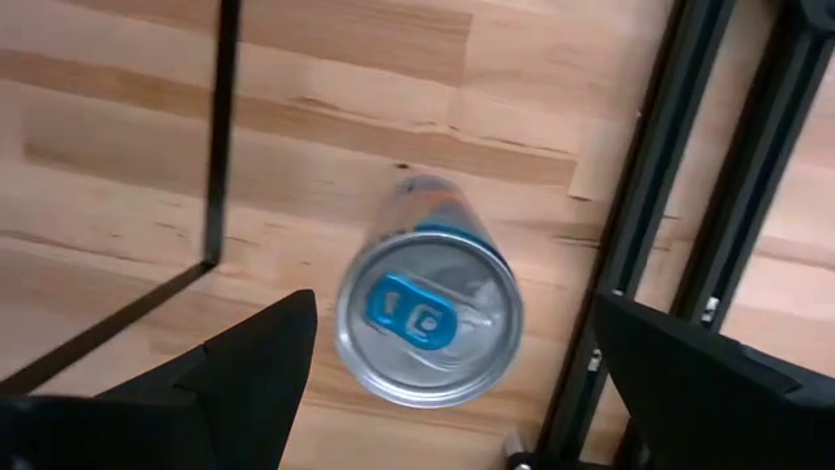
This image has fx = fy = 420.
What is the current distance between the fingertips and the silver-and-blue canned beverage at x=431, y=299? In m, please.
0.01 meters
